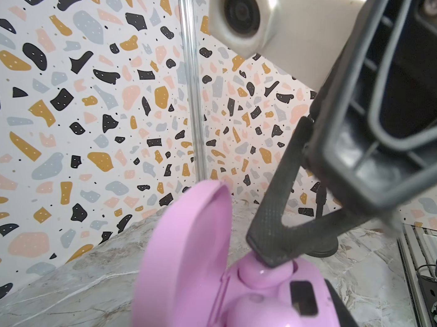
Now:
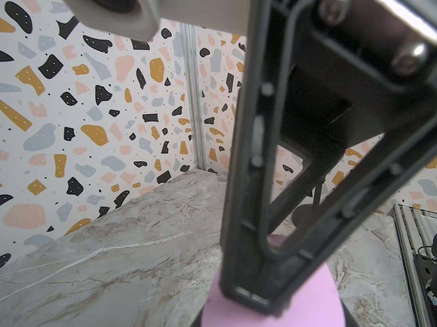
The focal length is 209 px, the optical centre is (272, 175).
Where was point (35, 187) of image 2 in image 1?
[41, 214]
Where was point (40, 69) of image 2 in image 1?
[52, 102]
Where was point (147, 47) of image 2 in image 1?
[153, 77]
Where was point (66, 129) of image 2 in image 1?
[73, 157]
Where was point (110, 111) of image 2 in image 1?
[116, 138]
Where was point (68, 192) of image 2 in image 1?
[72, 218]
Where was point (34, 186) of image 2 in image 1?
[40, 214]
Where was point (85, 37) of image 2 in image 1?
[95, 71]
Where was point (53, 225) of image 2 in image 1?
[55, 252]
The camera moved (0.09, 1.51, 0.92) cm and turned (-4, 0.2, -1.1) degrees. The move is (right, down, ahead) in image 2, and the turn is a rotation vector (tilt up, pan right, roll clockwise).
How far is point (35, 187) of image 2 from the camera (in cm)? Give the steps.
Match in image 1: (41, 214)
Lens distortion: small
Without the rotation = (41, 214) rotated by (4, -0.2, 1.1) degrees = (41, 195)
Shift in y = 195 - 187 = 8 px, too small to triangulate
Depth ≈ 43.1 cm
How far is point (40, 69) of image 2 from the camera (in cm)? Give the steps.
Match in image 1: (52, 102)
Lens distortion: small, but non-square pixels can throw off triangulation
Depth ≈ 40.6 cm
